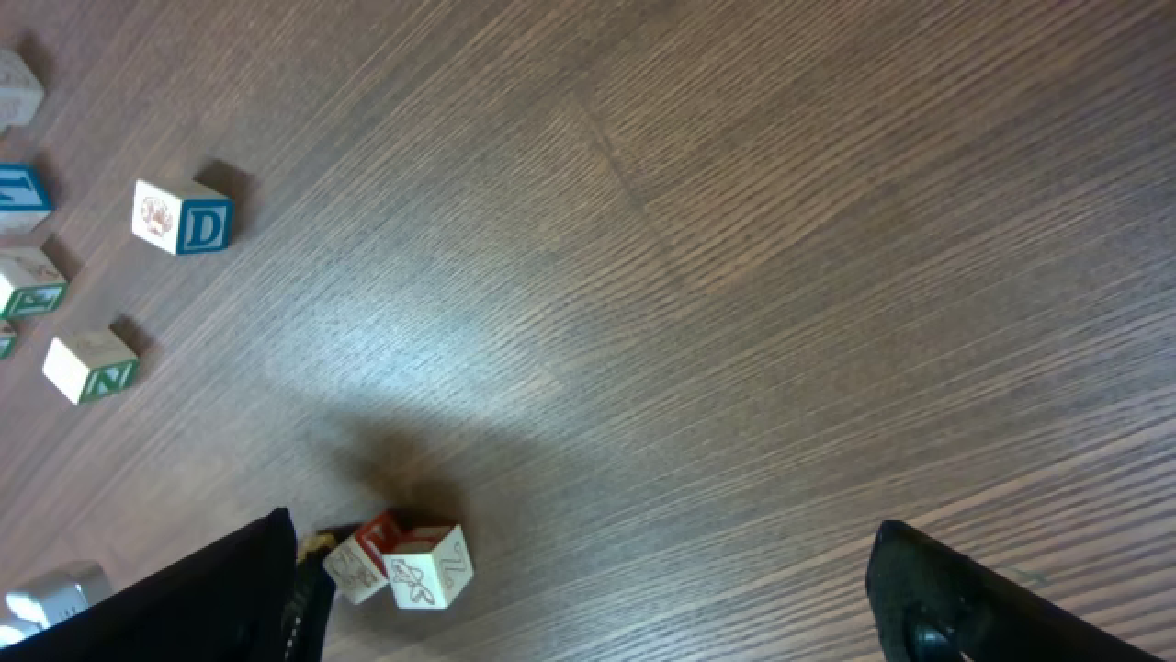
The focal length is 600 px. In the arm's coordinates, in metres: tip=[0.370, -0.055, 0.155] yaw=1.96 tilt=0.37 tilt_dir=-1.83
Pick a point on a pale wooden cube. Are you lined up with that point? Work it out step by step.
Pale wooden cube: at (427, 563)
Spot straight below the gripper: (699, 334)
Offset right in the image ≈ -0.123 m
Offset up in the image ≈ -0.119 m
Image right, in the arm's axes = (cos(yaw), sin(yaw)) = (cos(1.96), sin(1.96)) = (-0.379, 0.925)
Image up, in the arm's axes = (-sin(yaw), cos(yaw)) = (-0.925, -0.379)
Move = offset right × image right + offset up × image up = -0.123 × (-0.379, 0.925) + (-0.119) × (-0.925, -0.379) = (0.157, -0.069) m
Target = tip + move = (0.370, -0.055) + (0.157, -0.069) = (0.527, -0.124) m
Distance to move = √(0.157² + (-0.069)²) = 0.171 m
Lined up (within 0.02 m)? 0.171 ≥ 0.02, so no
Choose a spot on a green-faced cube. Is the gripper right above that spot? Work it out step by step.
Green-faced cube: at (92, 365)
Spot straight below the gripper: (699, 334)
Offset right in the image ≈ -0.343 m
Offset up in the image ≈ -0.039 m
Image right, in the arm's axes = (cos(yaw), sin(yaw)) = (cos(1.96), sin(1.96)) = (-0.379, 0.925)
Image up, in the arm's axes = (-sin(yaw), cos(yaw)) = (-0.925, -0.379)
Move = offset right × image right + offset up × image up = -0.343 × (-0.379, 0.925) + (-0.039) × (-0.925, -0.379) = (0.166, -0.302) m
Target = tip + move = (0.370, -0.055) + (0.166, -0.302) = (0.536, -0.357) m
Distance to move = √(0.166² + (-0.302)²) = 0.345 m
Lined up (within 0.02 m)? 0.345 ≥ 0.02, so no
